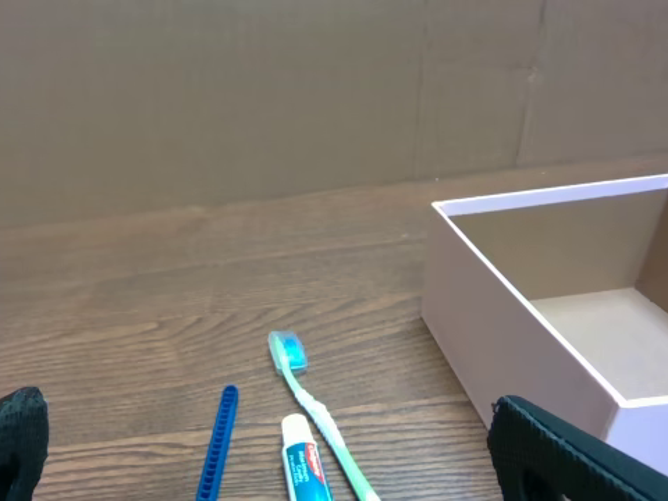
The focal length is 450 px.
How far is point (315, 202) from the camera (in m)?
0.585
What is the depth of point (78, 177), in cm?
57.6
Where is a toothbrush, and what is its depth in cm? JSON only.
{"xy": [288, 354], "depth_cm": 33.0}
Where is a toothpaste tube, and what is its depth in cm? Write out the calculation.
Location: (304, 471)
Opposite edges: (284, 465), (318, 455)
Apparent size = √((318 - 284)² + (465 - 455)²) = 35 px
Real size ≈ 2.0 cm
Depth = focal length × real size / apparent size = 450 × 2.0 / 35 = 25.7 cm
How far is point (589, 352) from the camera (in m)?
0.322
